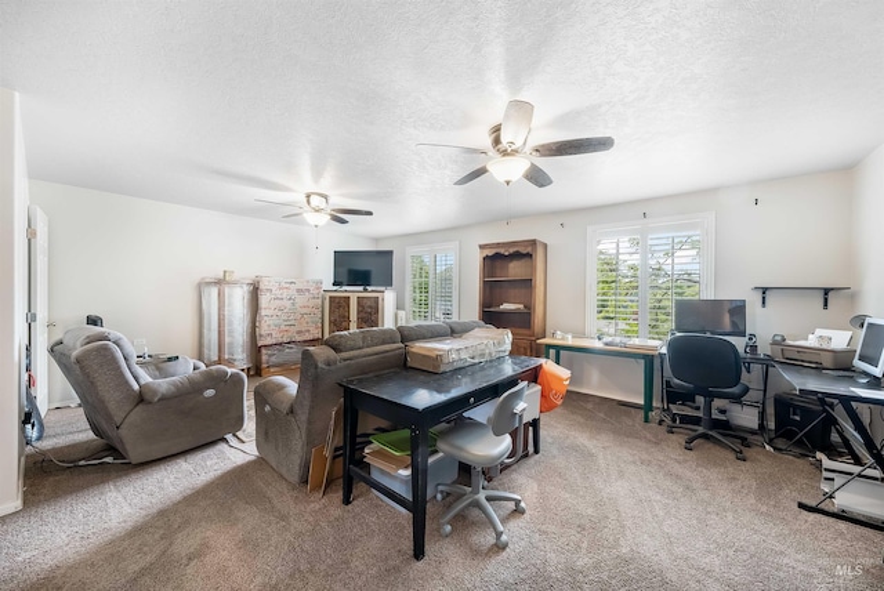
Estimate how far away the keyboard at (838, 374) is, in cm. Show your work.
Opposite edges: (822, 371), (855, 375)
Actual size ~ 24.8 cm
Apparent size = sqrt((855 - 822)**2 + (375 - 371)**2) = 33 px
Focal length ~ 330 px
Distance = focal length * actual size / apparent size = 330 * 24.8 / 33 = 248.0 cm
